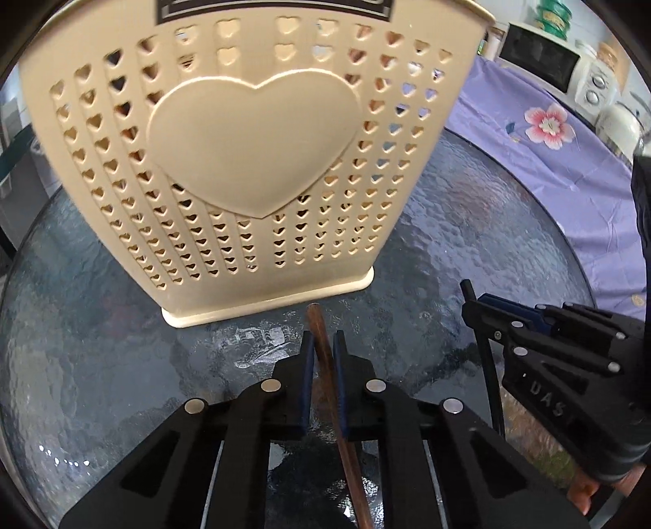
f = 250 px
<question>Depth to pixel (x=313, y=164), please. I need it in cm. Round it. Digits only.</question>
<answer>7</answer>
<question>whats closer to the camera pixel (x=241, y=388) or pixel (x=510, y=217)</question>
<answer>pixel (x=241, y=388)</answer>
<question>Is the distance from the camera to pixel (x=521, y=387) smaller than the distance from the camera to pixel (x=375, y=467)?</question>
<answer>yes</answer>
